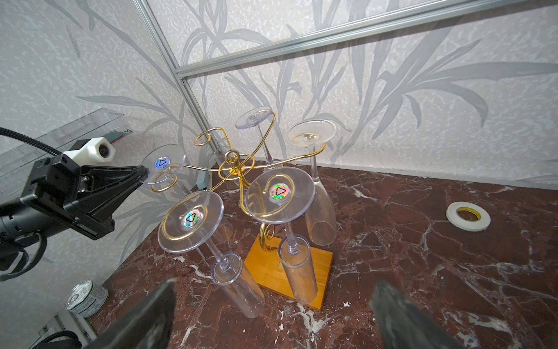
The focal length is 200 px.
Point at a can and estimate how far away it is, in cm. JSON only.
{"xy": [88, 297], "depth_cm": 54.0}
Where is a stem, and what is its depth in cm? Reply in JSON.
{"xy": [293, 249], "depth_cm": 26.0}
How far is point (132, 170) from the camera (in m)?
0.275
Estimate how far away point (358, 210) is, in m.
0.553
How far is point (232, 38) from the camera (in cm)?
62.8
